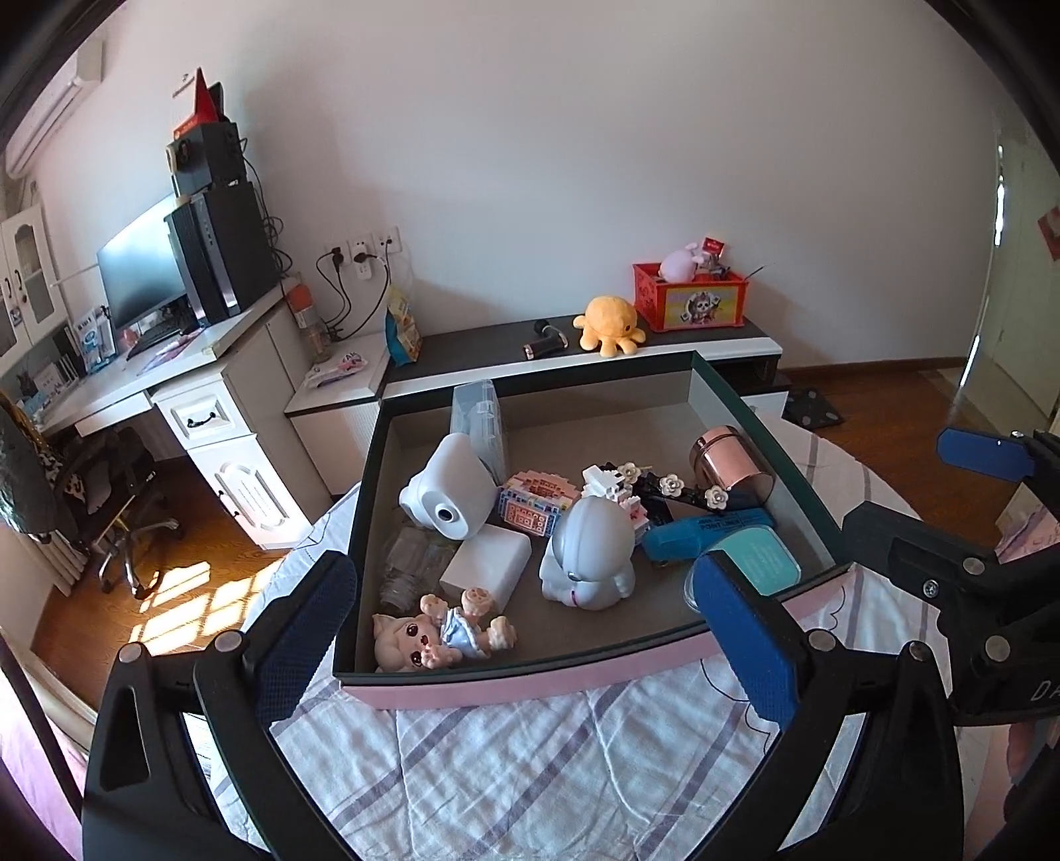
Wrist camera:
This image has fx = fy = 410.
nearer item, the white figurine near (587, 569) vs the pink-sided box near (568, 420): the white figurine
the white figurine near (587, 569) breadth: 4.4 centimeters
